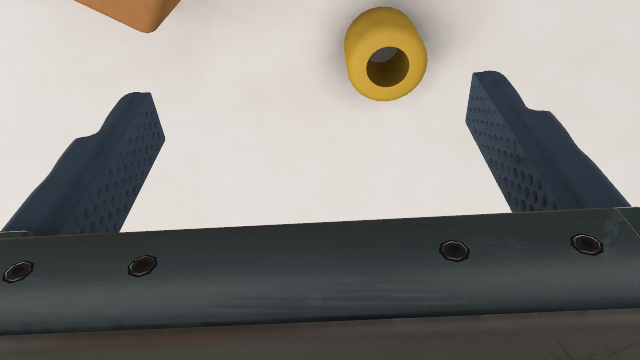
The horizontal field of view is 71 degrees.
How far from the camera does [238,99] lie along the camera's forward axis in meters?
0.452

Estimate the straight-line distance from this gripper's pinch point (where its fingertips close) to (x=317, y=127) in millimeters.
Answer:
312

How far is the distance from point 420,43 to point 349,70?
6.1 cm

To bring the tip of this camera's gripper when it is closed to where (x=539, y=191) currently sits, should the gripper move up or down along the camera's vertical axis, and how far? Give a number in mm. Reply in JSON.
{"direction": "down", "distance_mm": 29}

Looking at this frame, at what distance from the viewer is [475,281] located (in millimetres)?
67

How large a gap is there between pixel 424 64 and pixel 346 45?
0.230 feet

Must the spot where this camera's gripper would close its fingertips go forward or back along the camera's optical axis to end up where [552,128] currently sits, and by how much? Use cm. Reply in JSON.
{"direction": "back", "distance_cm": 4.1}

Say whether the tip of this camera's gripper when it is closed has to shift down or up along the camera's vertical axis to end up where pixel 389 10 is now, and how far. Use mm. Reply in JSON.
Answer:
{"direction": "up", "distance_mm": 120}

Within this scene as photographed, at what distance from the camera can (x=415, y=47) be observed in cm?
36.5

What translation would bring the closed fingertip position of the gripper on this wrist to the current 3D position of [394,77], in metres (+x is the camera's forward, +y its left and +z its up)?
(0.234, -0.068, 0.064)

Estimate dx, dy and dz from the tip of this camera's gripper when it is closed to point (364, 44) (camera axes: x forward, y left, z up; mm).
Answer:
(202, -39, 83)

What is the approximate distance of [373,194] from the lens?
527 millimetres

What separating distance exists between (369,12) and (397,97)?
3.06 inches

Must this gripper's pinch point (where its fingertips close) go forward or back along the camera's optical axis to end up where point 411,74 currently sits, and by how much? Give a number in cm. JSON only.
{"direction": "forward", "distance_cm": 21.7}

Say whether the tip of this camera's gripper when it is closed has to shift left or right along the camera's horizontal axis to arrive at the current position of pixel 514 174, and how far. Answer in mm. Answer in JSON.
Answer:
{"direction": "right", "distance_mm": 55}

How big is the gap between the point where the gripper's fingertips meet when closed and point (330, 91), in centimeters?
29.3

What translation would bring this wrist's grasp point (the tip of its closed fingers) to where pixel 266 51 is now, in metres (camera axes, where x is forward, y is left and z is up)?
(0.261, 0.047, 0.094)

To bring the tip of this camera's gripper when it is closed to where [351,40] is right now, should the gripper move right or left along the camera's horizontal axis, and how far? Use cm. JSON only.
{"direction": "right", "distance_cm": 3.0}

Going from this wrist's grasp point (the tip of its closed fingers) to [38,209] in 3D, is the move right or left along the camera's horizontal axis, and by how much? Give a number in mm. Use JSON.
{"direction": "left", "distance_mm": 64}

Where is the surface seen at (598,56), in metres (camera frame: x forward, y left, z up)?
(0.428, -0.265, 0.117)
